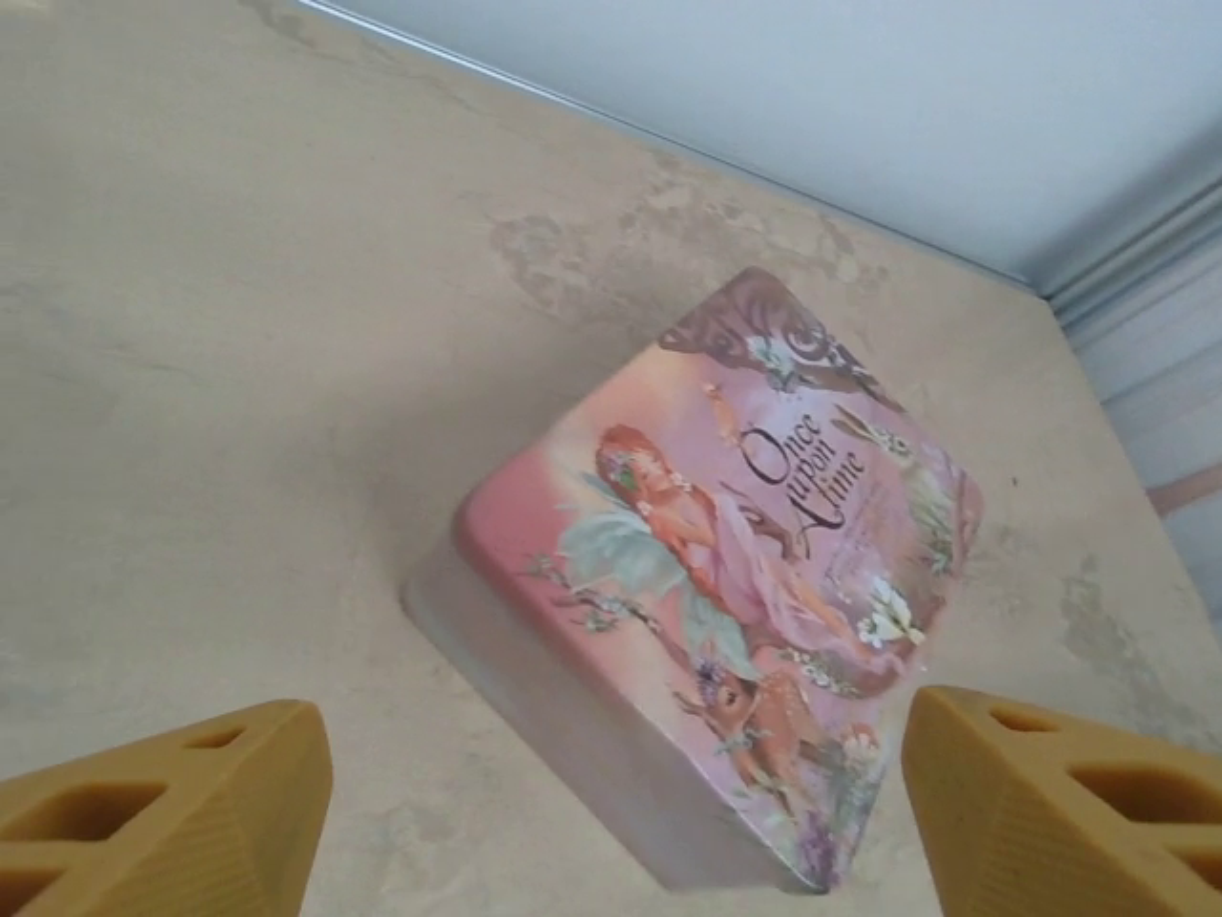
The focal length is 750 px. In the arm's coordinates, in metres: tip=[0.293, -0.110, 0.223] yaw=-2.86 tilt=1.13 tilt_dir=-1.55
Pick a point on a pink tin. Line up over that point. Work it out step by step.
Pink tin: pixel (694, 591)
Where the gripper would land: (299, 871)
Gap right in the picture: about 0.102 m
Gap up in the picture: about 0.088 m
Picture right, in the arm's axes = (cos(yaw), sin(yaw)) = (cos(-2.86), sin(-2.86)) = (-0.961, -0.278)
Picture up, in the arm's axes = (-sin(yaw), cos(yaw)) = (0.278, -0.961)
Move = gap right * picture right + gap up * picture up = 0.102 * (-0.961, -0.278) + 0.088 * (0.278, -0.961) = (-0.074, -0.113) m
Goal = tip + move = (0.293, -0.110) + (-0.074, -0.113) = (0.219, -0.223) m
Distance to move = sqrt((-0.074)^2 + (-0.113)^2) = 0.135 m
Already lined up (within 0.02 m)? 0.135 >= 0.02, so no
